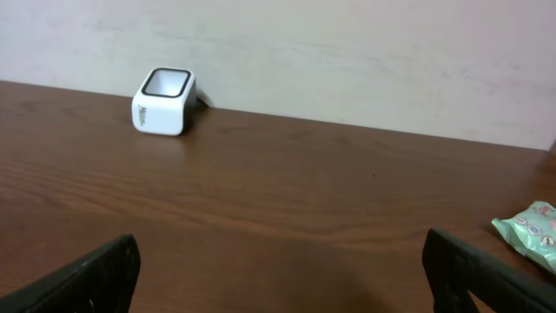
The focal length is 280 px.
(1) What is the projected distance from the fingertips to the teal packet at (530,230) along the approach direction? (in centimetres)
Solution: I'd say 18.4 centimetres.
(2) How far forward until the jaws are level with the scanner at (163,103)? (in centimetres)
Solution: The scanner at (163,103) is 38.9 centimetres ahead.
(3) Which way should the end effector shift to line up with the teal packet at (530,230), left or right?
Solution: Right for the teal packet at (530,230).
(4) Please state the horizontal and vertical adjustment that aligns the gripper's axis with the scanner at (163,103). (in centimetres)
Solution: It's 18.9 centimetres left and 4.4 centimetres down in the gripper's frame.
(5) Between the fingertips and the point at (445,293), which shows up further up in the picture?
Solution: In the picture, the fingertips appear further up.
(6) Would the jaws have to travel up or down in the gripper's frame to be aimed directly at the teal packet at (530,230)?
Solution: Go down.
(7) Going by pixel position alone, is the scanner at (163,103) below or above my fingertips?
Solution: The scanner at (163,103) appears above the fingertips in the 2D image.
